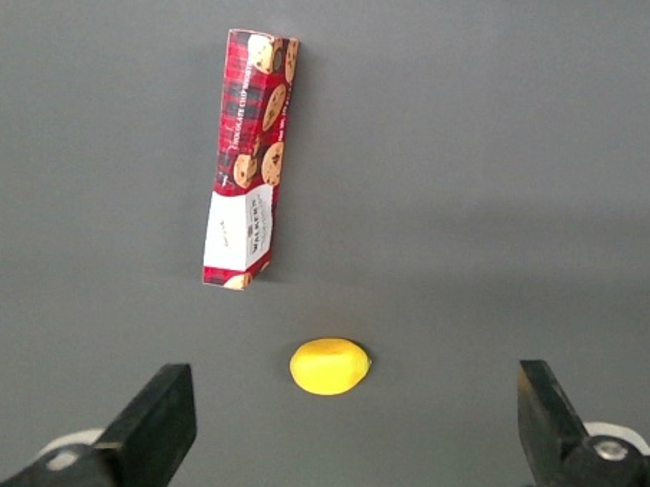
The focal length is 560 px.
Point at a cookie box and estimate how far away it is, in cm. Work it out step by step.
Position in the image: (260, 66)
Opposite edges: (230, 288), (264, 33)
Apparent span = √((264 − 230)² + (288 − 33)²) = 257 px
Real span ≈ 22.6 cm
Depth = focal length × real span / apparent span = 560 × 22.6 / 257 = 49.2 cm
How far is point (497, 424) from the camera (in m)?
0.635
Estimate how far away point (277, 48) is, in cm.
47.7
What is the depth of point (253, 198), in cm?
50.6
